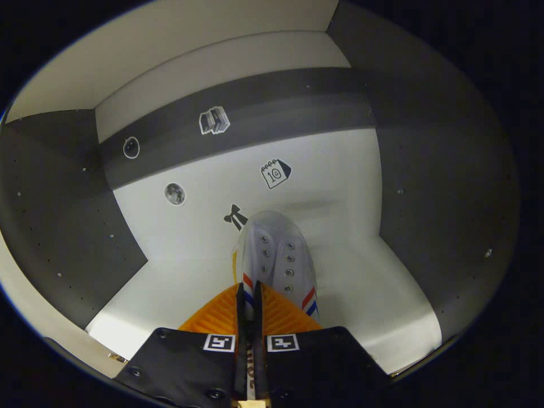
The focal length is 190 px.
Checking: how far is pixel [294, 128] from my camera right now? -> 9 in
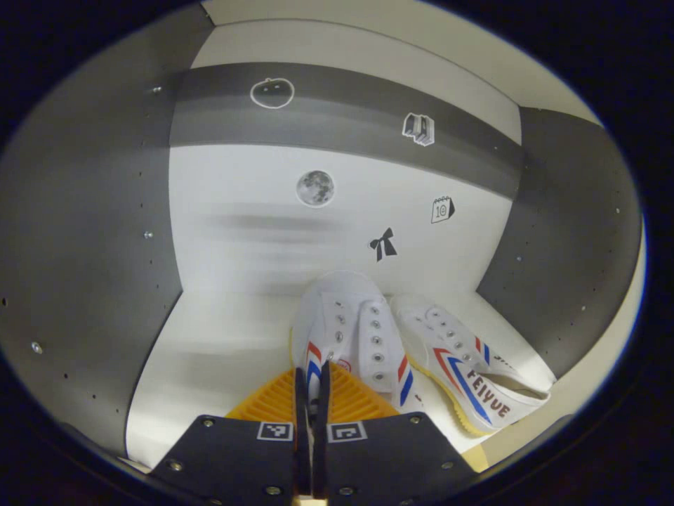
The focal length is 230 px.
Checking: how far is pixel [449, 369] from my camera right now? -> 6 in
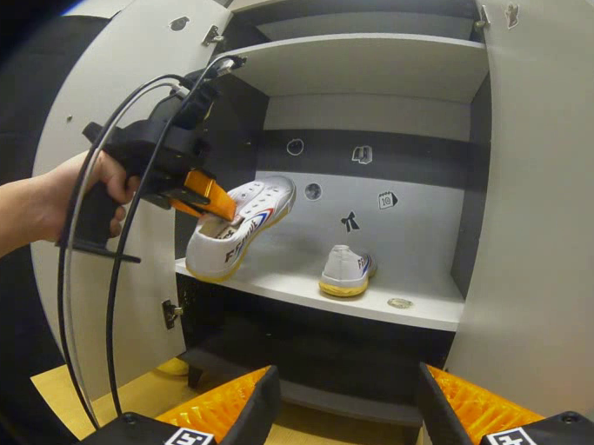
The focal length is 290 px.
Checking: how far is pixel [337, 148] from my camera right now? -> 24 in
